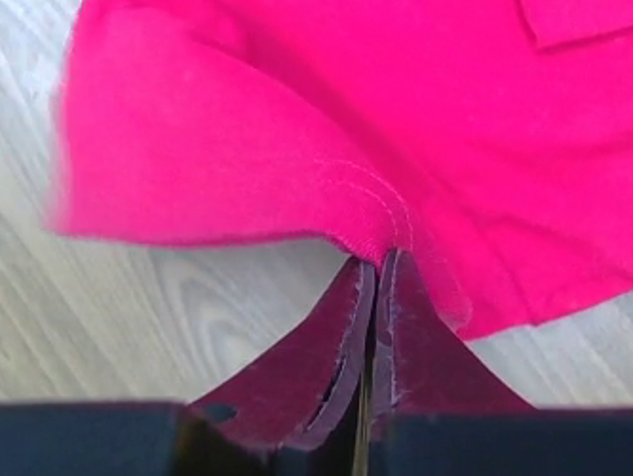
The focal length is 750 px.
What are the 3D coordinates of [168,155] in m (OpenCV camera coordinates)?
(-0.053, -0.030, 0.279)

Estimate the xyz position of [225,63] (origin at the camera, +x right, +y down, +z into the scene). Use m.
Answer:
(-0.033, -0.063, 0.274)

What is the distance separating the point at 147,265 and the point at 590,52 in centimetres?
18.7

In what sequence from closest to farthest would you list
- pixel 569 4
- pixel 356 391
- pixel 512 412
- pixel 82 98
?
pixel 512 412, pixel 356 391, pixel 569 4, pixel 82 98

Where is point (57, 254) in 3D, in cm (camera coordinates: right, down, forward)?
(-9.8, 0.5, 30.4)

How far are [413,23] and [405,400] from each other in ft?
0.723

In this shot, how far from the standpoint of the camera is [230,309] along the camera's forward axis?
0.985 feet

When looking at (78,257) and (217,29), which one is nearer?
(217,29)

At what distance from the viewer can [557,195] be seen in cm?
27.7

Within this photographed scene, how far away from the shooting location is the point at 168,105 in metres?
0.279

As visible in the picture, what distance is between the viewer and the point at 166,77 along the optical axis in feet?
0.912

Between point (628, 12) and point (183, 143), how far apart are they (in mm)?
170

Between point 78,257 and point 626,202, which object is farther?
point 78,257

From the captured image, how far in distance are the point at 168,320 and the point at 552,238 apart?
0.151 m

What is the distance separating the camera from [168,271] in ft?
0.986

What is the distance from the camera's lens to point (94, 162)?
11.53 inches

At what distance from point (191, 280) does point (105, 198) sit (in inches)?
1.75

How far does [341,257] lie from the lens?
0.963ft

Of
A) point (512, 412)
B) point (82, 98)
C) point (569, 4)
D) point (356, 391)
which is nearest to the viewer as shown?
point (512, 412)

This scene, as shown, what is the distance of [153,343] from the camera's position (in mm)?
305

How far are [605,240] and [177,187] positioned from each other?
160 mm

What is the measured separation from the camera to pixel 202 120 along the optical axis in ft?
0.902

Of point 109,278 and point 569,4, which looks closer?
point 569,4
